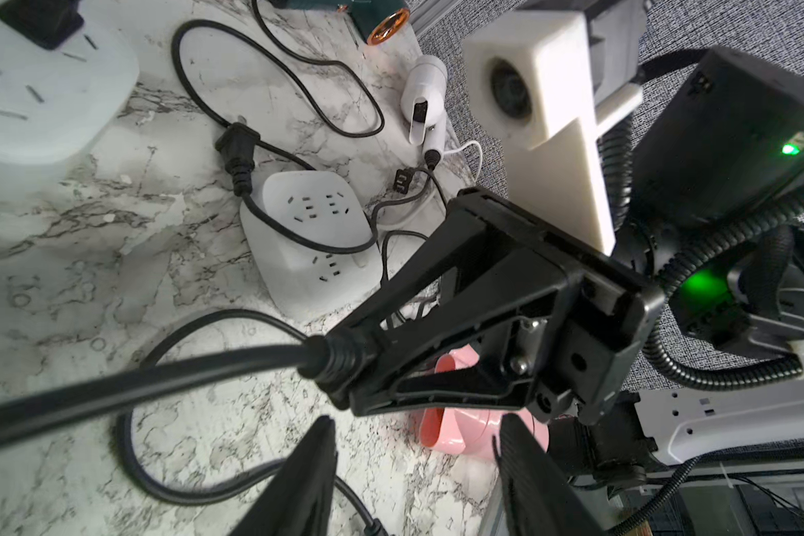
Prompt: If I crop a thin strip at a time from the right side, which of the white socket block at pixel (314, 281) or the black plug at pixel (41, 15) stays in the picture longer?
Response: the black plug

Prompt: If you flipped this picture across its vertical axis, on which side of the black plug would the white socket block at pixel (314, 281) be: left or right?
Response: left

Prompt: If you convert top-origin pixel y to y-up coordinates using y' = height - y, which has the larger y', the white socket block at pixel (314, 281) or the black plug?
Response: the black plug

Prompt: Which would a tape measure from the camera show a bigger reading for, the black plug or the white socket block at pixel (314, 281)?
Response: the white socket block

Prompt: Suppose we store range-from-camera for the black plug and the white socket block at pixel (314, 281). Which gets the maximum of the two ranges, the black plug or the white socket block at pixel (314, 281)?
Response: the white socket block

